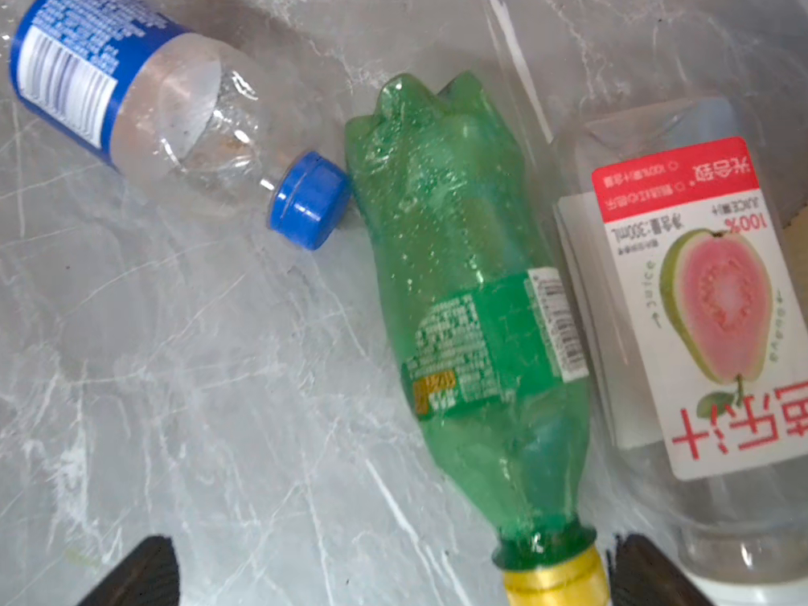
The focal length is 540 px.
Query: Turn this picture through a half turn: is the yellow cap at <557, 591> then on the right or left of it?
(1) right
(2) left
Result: (2) left
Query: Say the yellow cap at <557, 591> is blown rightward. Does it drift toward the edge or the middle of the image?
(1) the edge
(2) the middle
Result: (1) the edge
